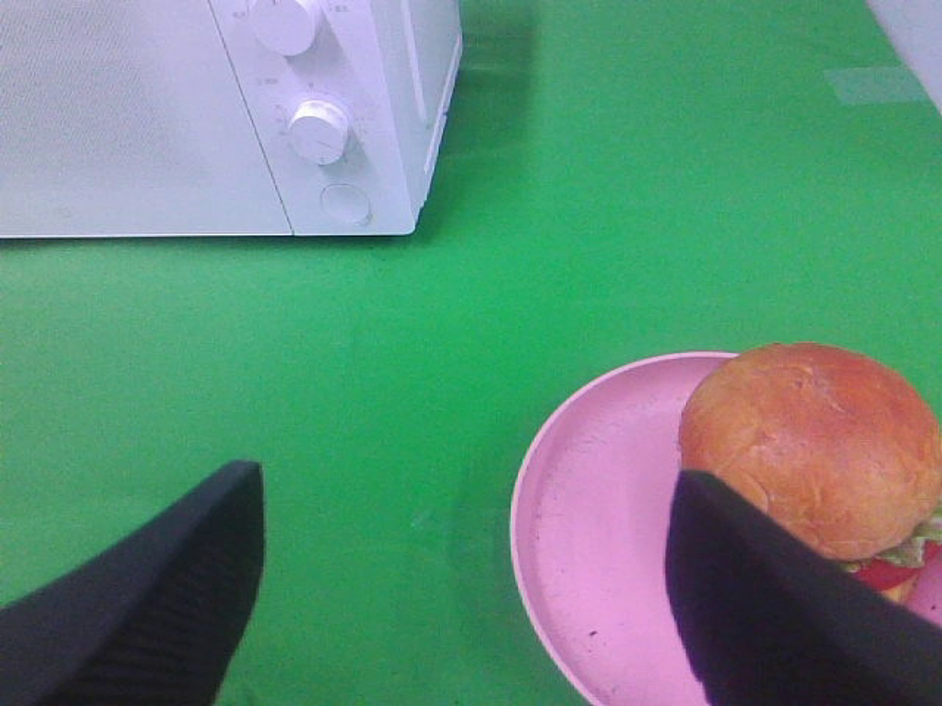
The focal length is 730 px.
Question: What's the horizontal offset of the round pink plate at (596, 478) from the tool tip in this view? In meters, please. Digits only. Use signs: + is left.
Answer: -0.071

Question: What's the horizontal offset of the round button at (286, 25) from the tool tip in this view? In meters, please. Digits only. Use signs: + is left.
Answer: +0.096

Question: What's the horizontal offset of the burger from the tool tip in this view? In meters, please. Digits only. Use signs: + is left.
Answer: -0.135

